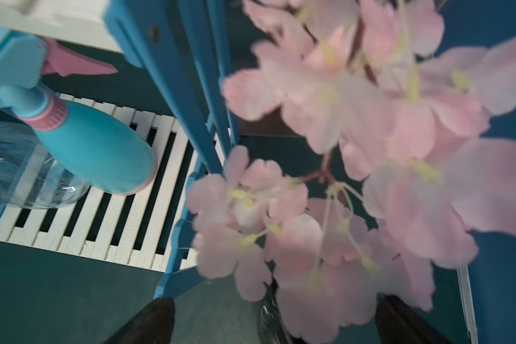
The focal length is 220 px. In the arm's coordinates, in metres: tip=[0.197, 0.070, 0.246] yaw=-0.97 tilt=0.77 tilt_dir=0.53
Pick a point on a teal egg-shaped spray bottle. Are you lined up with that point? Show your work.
Teal egg-shaped spray bottle: pixel (100, 150)
Spot straight below the gripper: (258, 283)
Offset right in the image ≈ -0.181 m
Offset up in the image ≈ 0.132 m
Image right, in the arm's axes = (cos(yaw), sin(yaw)) = (cos(-0.97), sin(-0.97)) = (0.565, -0.825)
Image up, in the arm's axes = (-sin(yaw), cos(yaw)) = (0.825, 0.565)
Move = offset right × image right + offset up × image up = -0.181 × (0.565, -0.825) + 0.132 × (0.825, 0.565) = (0.007, 0.224) m
New position = tip + move = (0.197, 0.070) + (0.007, 0.224) = (0.204, 0.294) m
Distance to move = √(0.007² + 0.224²) = 0.224 m
Lined up (within 0.02 m)? 0.224 ≥ 0.02, so no
